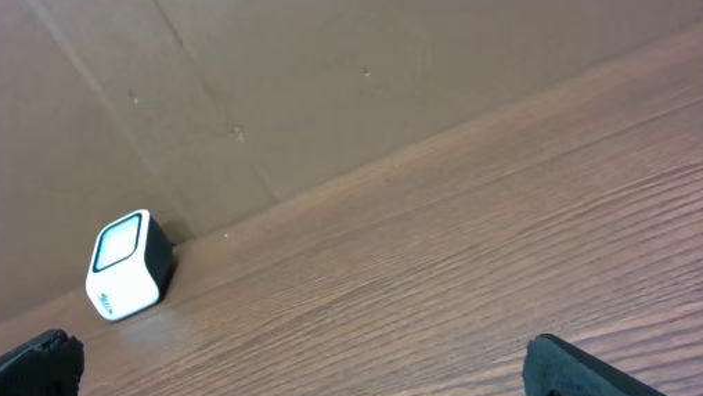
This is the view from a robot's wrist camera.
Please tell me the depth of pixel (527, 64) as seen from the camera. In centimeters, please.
58.3 cm
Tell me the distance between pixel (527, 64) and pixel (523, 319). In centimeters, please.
38.2 cm
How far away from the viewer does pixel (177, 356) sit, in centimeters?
44.4 cm
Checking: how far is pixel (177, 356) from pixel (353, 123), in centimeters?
36.0 cm
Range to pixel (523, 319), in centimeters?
31.5 cm
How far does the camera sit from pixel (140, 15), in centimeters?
53.6 cm
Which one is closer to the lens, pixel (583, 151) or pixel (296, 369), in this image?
pixel (296, 369)
